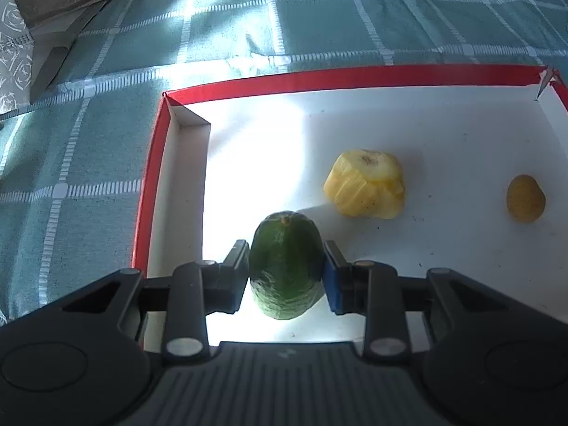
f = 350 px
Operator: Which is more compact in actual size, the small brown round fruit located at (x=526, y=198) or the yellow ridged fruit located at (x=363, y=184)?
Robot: small brown round fruit
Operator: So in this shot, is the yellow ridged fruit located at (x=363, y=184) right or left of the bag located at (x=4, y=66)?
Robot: right
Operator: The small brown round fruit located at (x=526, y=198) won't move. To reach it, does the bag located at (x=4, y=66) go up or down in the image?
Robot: down
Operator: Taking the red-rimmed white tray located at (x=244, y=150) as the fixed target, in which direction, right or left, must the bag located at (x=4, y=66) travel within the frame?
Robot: right
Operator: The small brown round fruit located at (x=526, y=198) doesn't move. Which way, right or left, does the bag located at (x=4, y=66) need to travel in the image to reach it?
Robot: right
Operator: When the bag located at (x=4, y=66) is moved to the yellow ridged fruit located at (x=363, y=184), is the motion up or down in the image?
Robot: down
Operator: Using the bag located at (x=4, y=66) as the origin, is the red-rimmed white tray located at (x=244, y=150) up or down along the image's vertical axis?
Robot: down
